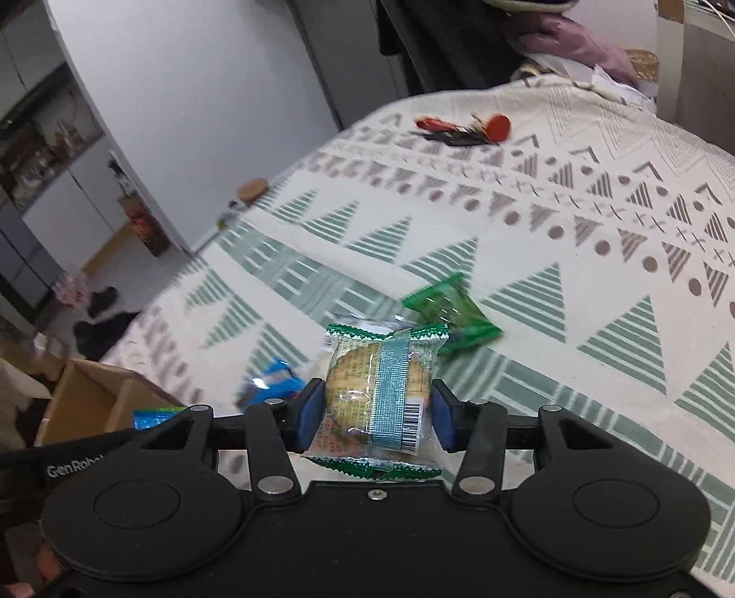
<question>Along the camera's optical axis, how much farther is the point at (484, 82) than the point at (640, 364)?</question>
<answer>~30.6 centimeters.</answer>
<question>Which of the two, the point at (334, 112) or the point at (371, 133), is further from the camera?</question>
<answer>The point at (334, 112).</answer>
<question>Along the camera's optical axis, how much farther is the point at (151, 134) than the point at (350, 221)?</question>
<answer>~57.9 centimeters.</answer>
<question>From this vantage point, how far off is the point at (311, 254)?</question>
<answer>~36.8 centimeters.</answer>
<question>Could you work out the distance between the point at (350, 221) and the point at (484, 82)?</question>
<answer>~36.8 centimeters.</answer>
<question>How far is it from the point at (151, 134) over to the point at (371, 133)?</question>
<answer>~100.6 centimeters.</answer>
